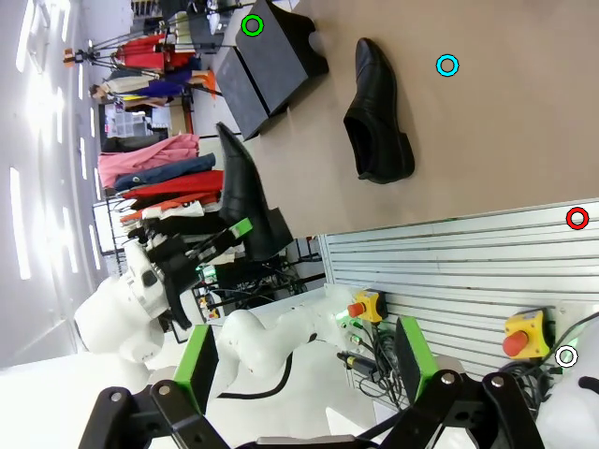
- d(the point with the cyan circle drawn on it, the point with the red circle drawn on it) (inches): 13
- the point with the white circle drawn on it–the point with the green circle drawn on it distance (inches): 39
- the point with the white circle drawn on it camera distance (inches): 17
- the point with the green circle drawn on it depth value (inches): 29
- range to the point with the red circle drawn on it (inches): 17
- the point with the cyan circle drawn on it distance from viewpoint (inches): 17
